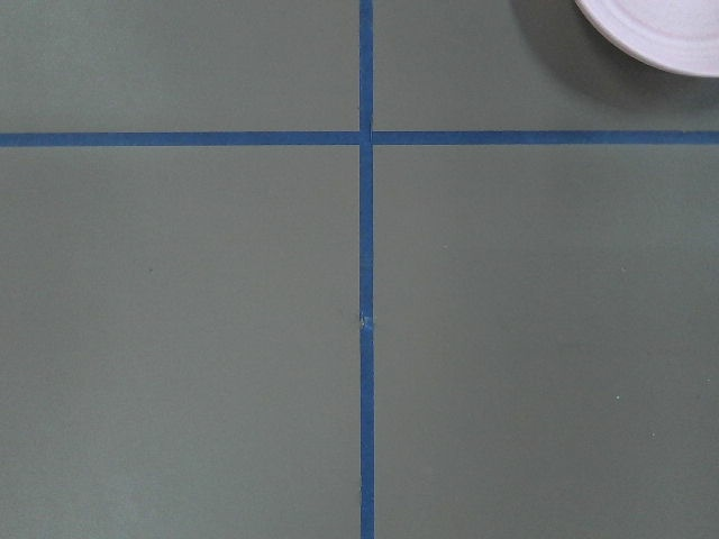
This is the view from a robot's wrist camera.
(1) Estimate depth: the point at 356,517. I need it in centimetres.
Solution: The range from the camera to the point at 356,517 is 38.8 centimeters.
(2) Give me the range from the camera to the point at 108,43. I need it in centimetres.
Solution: The distance between the lens and the point at 108,43 is 38.2 centimeters.
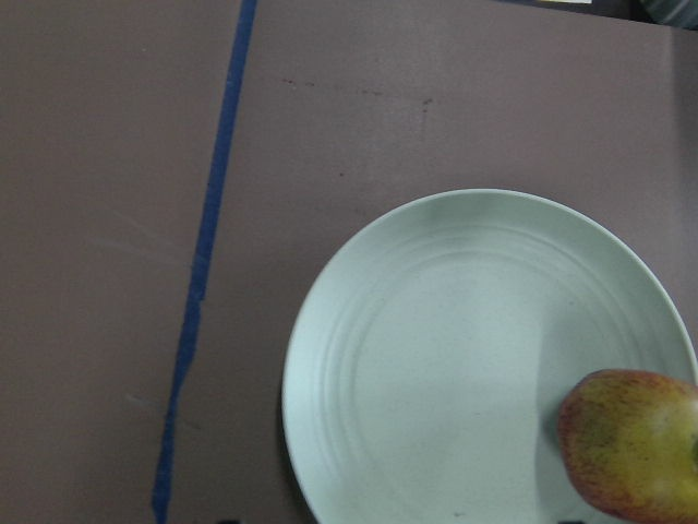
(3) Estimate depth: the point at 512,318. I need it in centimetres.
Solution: The range from the camera to the point at 512,318 is 30.2 centimeters.
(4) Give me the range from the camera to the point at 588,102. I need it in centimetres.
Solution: The distance between the lens and the point at 588,102 is 33.7 centimeters.
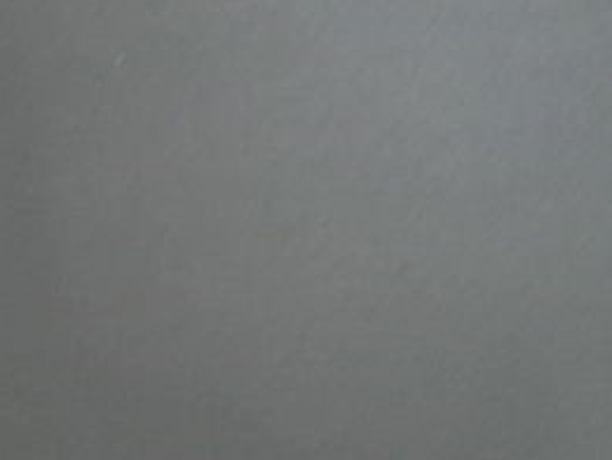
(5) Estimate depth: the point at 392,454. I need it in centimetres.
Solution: The range from the camera to the point at 392,454 is 24.6 centimeters.
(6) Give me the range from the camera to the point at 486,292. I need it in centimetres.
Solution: The distance between the lens and the point at 486,292 is 25.7 centimeters.
